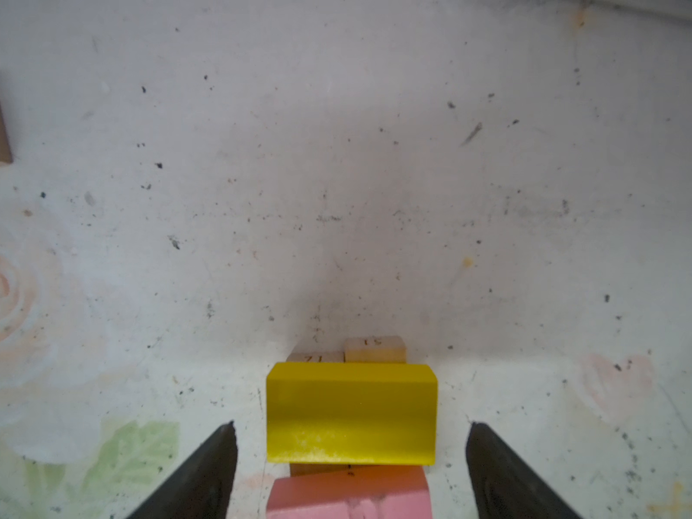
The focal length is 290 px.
Looking at this photo, what's the depth of the pink brick at <350, 498>? I need it in centimeters. Format: JSON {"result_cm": 10.2}
What distance separates the tower at <376, 472> from the camera? I need it in centimeters. Format: JSON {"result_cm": 10.9}
Tell me how far into the scene pixel <660, 359> sits, measured from the camera. I need it in centimeters. Format: JSON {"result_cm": 12.5}
The yellow brick at <353, 414> — depth? I need it in centimeters. Format: JSON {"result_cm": 9.9}
In three-dimensional space, how far apart are pixel <590, 222> and the tower at <376, 472>? I need it in centimeters. Format: JSON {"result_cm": 13.2}
Figure out whether pixel <136, 459> or pixel <213, 461> is nearer the camera. Format: JSON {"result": "pixel <213, 461>"}
From where this photo was taken, how far away is pixel <116, 427>? I need it in centimeters. Format: JSON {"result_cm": 13.2}
I'm wondering how far the pink brick at <350, 498> is from the yellow brick at <353, 414>. I need it in centimeters. Format: JSON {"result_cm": 3.1}
